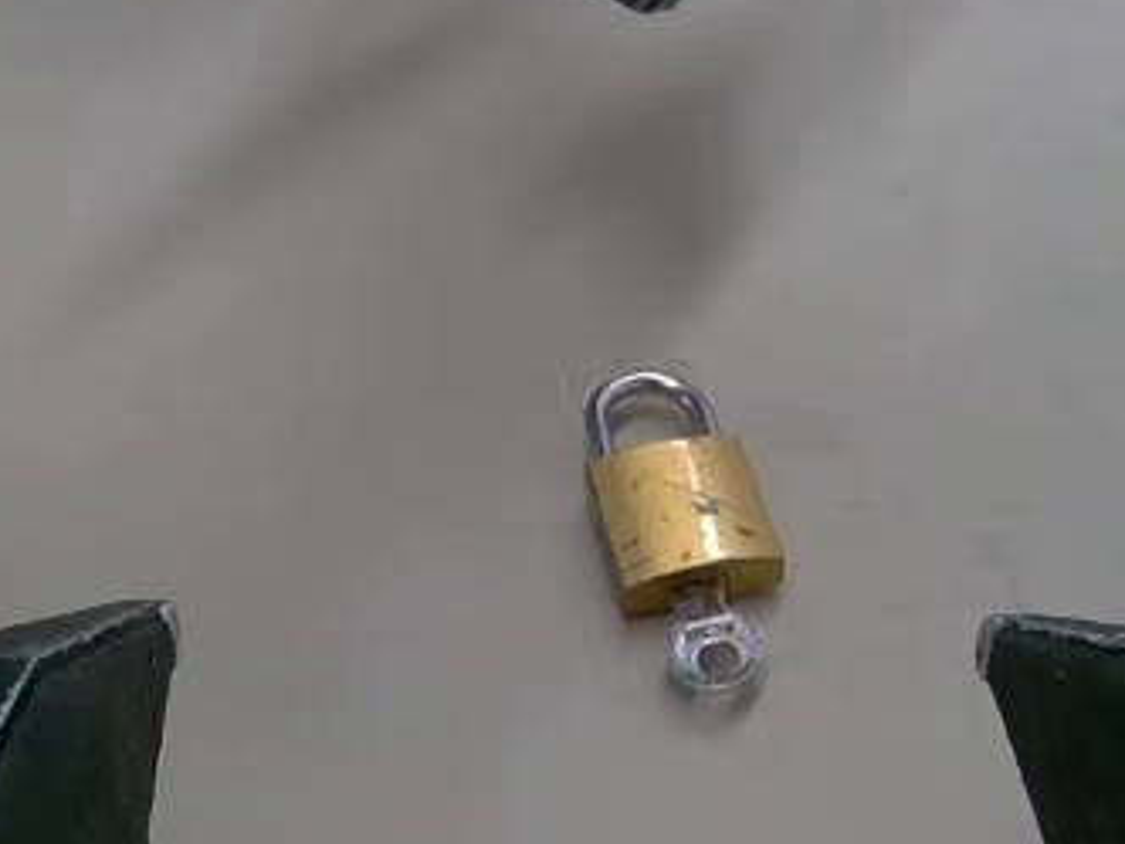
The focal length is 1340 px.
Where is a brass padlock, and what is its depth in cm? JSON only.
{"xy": [686, 527], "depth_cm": 18.0}
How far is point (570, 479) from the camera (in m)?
0.198
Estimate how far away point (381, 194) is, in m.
0.239
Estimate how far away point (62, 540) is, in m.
0.202
